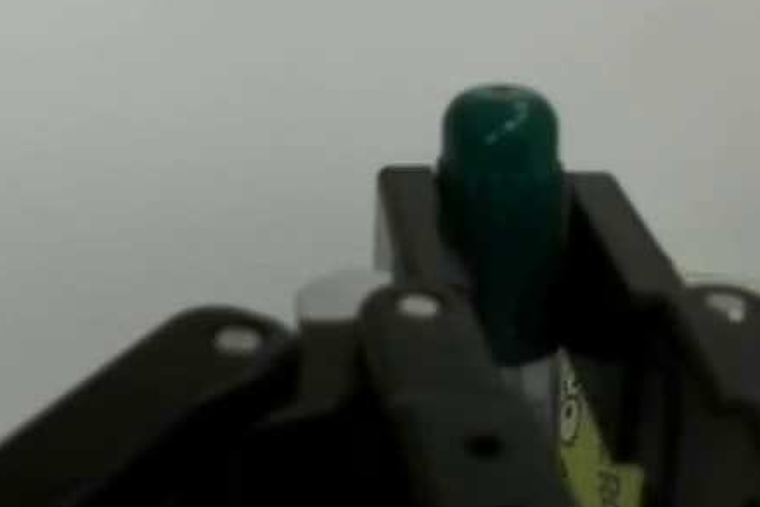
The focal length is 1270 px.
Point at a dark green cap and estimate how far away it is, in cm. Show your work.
Position in the image: (504, 205)
Endpoints: (490, 85), (521, 362)
Span in pixels = √((521 − 490)² + (362 − 85)²) = 279 px
Physical span ≈ 3.5 cm
Distance from the camera = focal length × physical span ÷ span in pixels = 1270 × 3.5 ÷ 279 = 15.9 cm
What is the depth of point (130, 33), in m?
0.33
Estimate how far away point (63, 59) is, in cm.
33.0
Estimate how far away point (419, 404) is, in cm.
10.4
